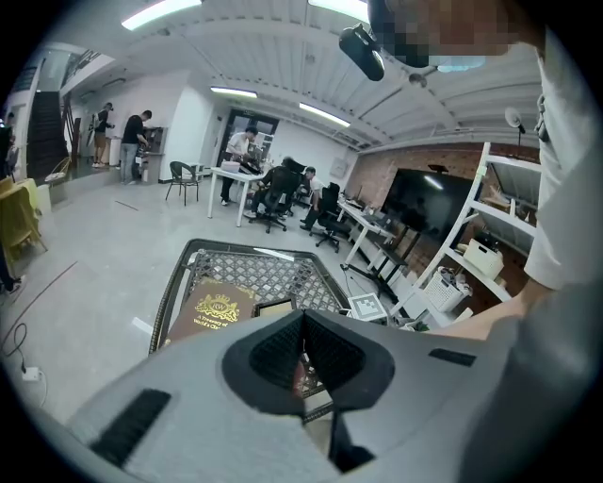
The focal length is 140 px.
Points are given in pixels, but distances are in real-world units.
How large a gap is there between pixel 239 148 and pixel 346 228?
2.494m

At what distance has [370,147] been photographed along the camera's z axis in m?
3.518

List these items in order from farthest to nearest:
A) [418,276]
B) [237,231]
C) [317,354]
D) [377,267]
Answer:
[377,267] → [237,231] → [418,276] → [317,354]

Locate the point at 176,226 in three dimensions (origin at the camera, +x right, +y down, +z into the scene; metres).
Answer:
(-1.578, -0.159, 1.468)

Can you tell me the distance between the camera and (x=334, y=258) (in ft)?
7.601

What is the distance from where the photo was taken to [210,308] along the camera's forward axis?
267mm

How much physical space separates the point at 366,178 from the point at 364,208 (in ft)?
3.225

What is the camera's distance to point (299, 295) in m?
0.485

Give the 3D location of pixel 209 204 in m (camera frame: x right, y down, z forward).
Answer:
(-1.331, -0.516, 1.842)

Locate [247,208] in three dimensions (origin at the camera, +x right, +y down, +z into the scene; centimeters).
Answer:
(-109.1, -64.5, 277.4)

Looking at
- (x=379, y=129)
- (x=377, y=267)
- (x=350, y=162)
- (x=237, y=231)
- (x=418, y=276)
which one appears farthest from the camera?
(x=350, y=162)

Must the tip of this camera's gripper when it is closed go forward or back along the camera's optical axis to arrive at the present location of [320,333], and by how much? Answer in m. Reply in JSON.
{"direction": "back", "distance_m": 0.026}

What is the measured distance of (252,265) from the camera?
0.531 metres

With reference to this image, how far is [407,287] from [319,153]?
14.800 ft

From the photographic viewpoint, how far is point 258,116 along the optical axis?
12.629ft

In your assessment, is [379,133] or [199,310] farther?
[379,133]

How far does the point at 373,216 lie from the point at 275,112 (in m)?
4.317

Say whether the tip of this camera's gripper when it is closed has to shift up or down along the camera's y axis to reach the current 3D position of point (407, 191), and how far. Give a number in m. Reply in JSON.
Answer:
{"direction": "up", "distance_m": 0.668}

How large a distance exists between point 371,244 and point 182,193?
389.3cm

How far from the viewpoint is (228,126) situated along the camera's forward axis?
12.814 feet

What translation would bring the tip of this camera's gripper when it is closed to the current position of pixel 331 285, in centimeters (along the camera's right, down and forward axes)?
(12.7, 14.9, 48.8)

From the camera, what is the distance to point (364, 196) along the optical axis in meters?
3.402

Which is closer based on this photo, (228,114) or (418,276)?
(418,276)

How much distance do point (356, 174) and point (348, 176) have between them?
451 millimetres

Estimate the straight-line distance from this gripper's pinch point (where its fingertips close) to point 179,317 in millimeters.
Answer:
297

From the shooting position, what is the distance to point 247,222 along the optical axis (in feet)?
7.468

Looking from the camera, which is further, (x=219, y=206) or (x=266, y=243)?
(x=219, y=206)
